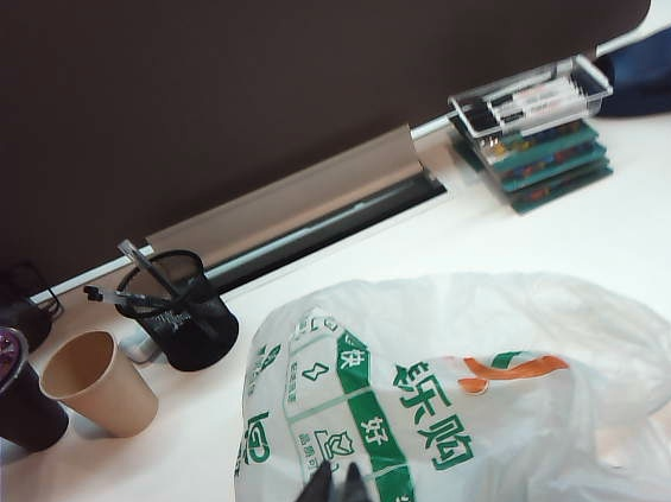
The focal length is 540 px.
What's the overall length of the paper cup seen at (102, 386)? (in cm) Roughly is fine. Reply in plain English.
At full length, the paper cup seen at (102, 386) measures close to 11 centimetres.
Tell me the distance from the viewpoint to the paper cup seen at (102, 386). (in cm) Roughly is fine. Reply in plain English.
In camera coordinates, the paper cup seen at (102, 386) has a depth of 48 centimetres.
